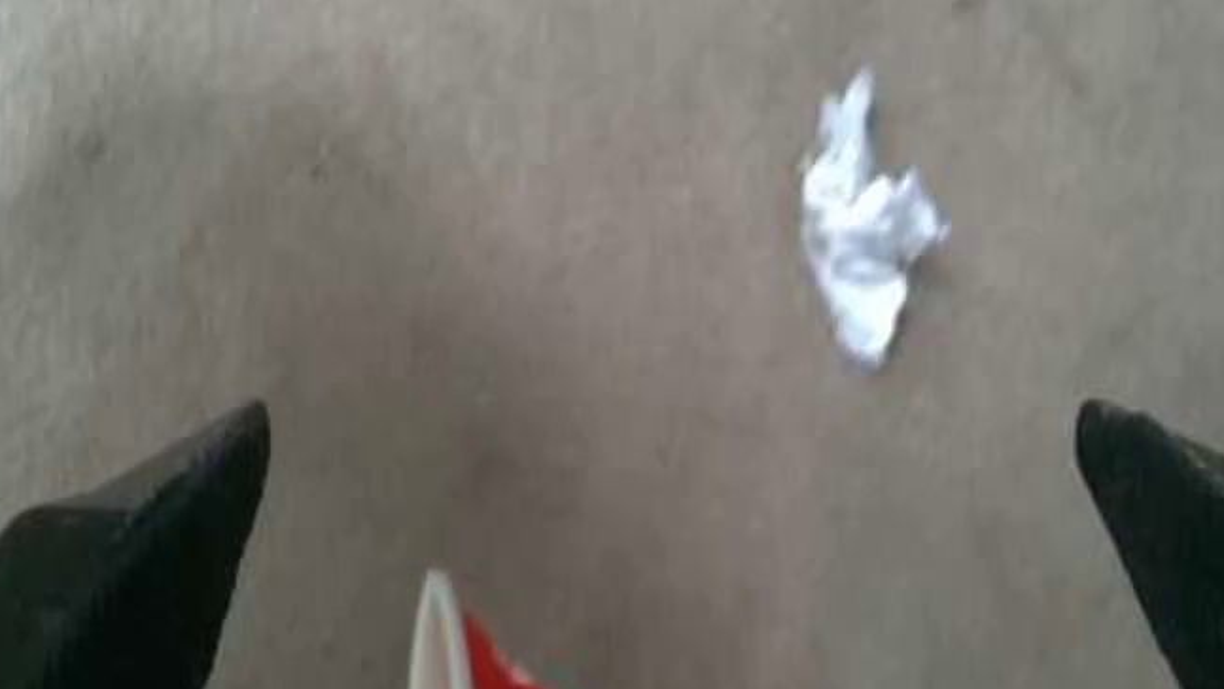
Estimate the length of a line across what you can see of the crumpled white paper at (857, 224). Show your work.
Real size ≈ 4.8 cm
Edges: (804, 251), (925, 190)
Size in the image = sqrt((925 - 804)^2 + (251 - 190)^2) = 136 px
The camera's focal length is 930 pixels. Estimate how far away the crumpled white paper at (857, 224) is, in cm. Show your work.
Distance = focal length * real size / size in the image = 930 * 4.8 / 136 = 32.8 cm
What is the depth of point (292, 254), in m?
0.350
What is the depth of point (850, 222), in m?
0.335
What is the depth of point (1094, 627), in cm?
29.1
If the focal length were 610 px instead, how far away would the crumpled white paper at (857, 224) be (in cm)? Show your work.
Distance = focal length * real size / size in the image = 610 * 4.8 / 136 = 21.5 cm
